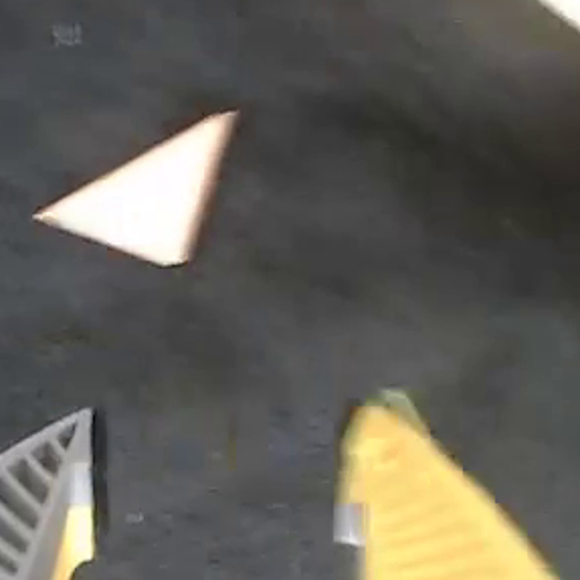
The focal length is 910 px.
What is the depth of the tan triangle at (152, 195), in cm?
22.8
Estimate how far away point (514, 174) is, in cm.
20.4
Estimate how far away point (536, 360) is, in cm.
21.9
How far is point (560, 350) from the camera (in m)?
0.217
